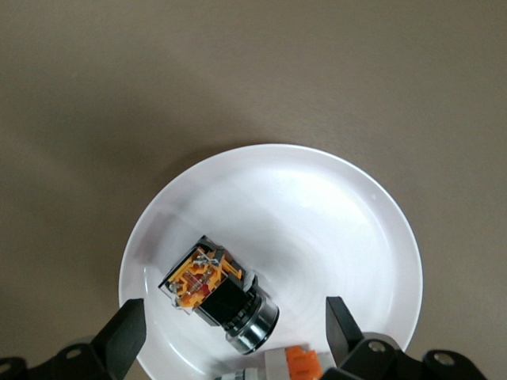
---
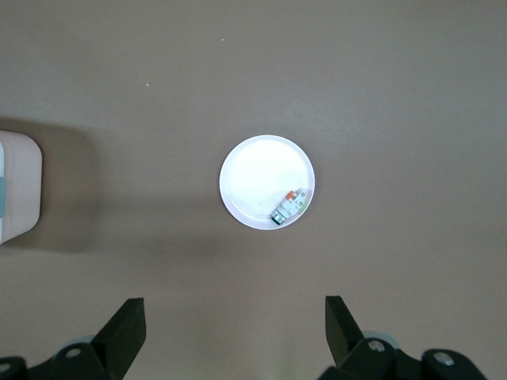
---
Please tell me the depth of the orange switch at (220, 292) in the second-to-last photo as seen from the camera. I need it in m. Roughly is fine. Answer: 0.17
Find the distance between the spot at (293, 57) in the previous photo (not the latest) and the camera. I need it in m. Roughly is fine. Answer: 0.18
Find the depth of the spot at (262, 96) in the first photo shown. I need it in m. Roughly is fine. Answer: 0.19
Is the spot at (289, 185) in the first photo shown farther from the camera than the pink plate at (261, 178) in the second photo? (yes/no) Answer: No.
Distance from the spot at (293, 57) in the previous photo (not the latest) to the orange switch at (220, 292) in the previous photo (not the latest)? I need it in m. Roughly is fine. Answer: 0.14
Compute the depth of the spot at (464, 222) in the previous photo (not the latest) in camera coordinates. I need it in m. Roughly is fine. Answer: 0.20
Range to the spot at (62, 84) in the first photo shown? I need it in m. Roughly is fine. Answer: 0.18
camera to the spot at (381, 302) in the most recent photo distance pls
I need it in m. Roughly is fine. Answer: 0.64
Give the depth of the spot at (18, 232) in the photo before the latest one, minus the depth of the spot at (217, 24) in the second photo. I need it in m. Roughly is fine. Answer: -0.38
